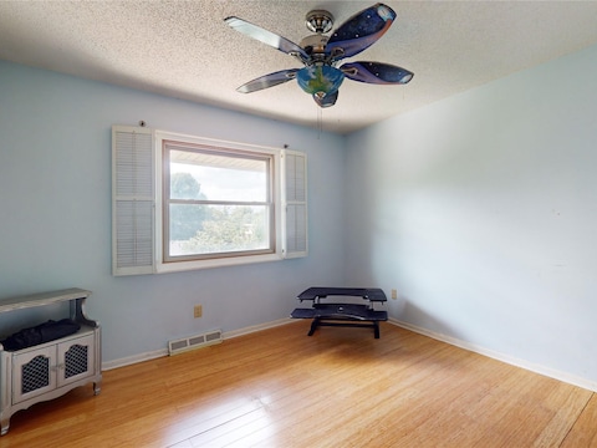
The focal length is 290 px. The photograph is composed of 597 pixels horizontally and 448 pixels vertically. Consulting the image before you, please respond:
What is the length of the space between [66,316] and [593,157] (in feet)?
13.8

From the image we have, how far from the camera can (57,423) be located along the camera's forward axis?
199 cm

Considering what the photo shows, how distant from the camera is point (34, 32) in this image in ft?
6.77

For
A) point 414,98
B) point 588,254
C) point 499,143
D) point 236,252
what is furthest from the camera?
point 236,252

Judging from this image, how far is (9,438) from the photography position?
1885 millimetres

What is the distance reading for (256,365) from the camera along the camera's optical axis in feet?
8.58

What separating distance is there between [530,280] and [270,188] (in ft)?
9.18

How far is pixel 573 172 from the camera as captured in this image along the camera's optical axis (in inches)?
77.4

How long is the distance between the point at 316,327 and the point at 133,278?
190 centimetres

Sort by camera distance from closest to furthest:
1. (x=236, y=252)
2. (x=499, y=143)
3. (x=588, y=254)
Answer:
(x=588, y=254) → (x=499, y=143) → (x=236, y=252)

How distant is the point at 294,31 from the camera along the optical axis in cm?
189

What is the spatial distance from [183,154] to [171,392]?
6.94 feet

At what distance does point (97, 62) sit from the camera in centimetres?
238

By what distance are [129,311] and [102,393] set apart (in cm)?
67

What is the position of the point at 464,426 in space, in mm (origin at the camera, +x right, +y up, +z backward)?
(1012, -1221, -1658)

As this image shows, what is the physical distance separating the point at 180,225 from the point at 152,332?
1.02m

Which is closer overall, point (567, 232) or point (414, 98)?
point (567, 232)

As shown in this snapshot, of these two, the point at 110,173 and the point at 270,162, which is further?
the point at 270,162

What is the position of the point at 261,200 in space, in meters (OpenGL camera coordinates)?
(-0.41, 0.28, -3.58)

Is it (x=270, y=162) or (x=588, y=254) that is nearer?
(x=588, y=254)

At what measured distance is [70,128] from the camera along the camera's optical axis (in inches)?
102

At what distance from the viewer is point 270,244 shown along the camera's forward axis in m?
3.63

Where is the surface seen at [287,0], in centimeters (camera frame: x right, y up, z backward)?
(-4, 123, -162)
